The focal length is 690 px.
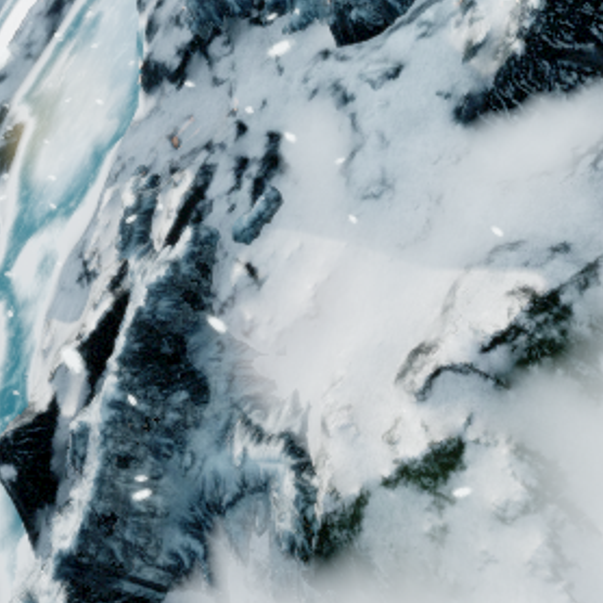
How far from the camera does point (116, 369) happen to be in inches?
208

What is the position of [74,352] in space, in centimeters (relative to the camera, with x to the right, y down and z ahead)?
(-207, 45, 614)

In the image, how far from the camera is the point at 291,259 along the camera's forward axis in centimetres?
511

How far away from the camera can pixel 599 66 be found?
3.97 metres

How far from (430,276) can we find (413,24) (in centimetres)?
197

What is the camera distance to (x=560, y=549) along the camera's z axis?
3.36 metres

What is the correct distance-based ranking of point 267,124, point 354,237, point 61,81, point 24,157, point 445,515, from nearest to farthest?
point 445,515 < point 354,237 < point 267,124 < point 24,157 < point 61,81

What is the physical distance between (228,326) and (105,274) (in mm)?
1877

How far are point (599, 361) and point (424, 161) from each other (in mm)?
1686

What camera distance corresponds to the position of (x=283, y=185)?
5510 mm

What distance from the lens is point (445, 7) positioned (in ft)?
15.6

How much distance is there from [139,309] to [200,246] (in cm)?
72

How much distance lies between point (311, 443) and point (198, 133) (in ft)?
11.7

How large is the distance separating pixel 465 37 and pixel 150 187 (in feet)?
11.1

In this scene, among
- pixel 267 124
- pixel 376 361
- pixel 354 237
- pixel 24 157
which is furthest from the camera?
pixel 24 157

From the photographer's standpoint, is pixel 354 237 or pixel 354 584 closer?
pixel 354 584

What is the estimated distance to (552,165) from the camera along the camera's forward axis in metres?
4.07

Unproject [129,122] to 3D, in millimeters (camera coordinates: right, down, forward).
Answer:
(-2336, -2423, 8894)

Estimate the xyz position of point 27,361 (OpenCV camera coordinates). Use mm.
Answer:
(-3249, 701, 7888)

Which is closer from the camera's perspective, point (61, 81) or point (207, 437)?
point (207, 437)

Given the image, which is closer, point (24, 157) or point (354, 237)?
point (354, 237)

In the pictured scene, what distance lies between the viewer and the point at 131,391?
5.08 m

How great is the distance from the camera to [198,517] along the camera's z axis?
4673mm
